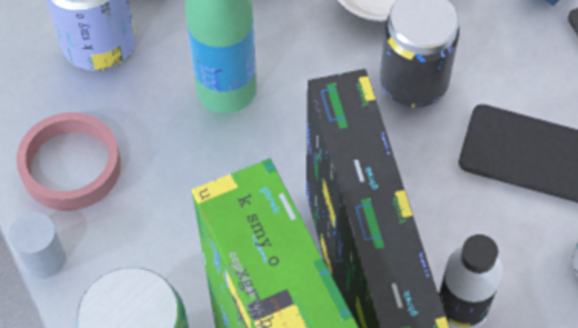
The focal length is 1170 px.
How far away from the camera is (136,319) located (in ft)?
2.979

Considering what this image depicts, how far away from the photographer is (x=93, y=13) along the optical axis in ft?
3.611

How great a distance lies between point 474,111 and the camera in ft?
3.782

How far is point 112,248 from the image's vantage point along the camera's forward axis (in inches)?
43.10

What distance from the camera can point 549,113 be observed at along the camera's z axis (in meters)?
1.161

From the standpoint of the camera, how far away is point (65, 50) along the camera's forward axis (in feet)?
3.843

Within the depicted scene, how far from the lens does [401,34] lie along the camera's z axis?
1.076m

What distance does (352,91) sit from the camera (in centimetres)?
93.6
